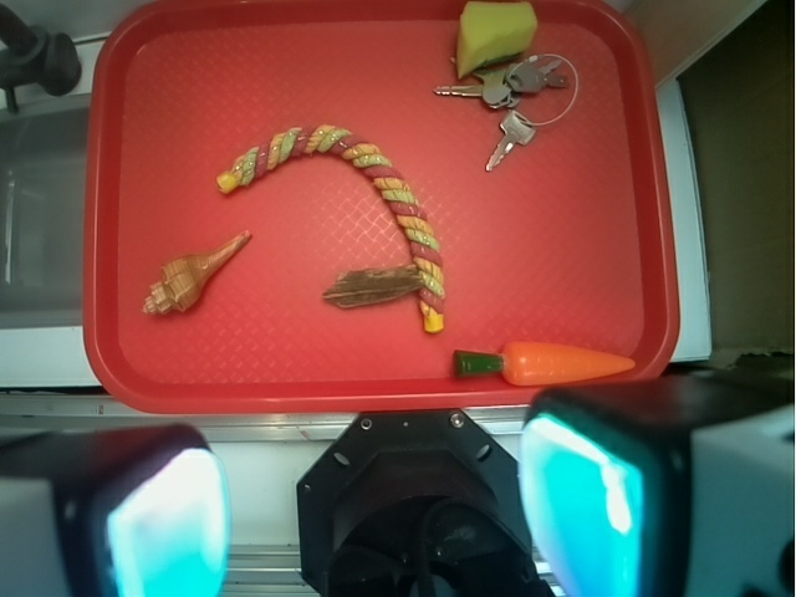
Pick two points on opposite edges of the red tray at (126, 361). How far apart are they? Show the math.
Actual size ≈ 41.1 cm
Edges: (86, 207), (668, 207)
Size in the image = 668 - 86 = 582 px
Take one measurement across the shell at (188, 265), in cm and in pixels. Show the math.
Actual size ≈ 2.3 cm
Edges: (178, 257), (207, 281)
Size in the image = sqrt((207 - 178)^2 + (281 - 257)^2) = 38 px
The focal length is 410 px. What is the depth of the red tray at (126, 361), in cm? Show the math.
Depth = focal length * actual size / size in the image = 410 * 41.1 / 582 = 29.0 cm
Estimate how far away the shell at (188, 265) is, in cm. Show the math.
Depth = focal length * actual size / size in the image = 410 * 2.3 / 38 = 24.8 cm
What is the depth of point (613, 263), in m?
0.291
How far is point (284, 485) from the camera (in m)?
0.275
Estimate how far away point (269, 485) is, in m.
0.275
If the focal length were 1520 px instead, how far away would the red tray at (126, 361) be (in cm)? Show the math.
Depth = focal length * actual size / size in the image = 1520 * 41.1 / 582 = 107.3 cm
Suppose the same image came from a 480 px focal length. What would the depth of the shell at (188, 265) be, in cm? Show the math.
Depth = focal length * actual size / size in the image = 480 * 2.3 / 38 = 29.1 cm
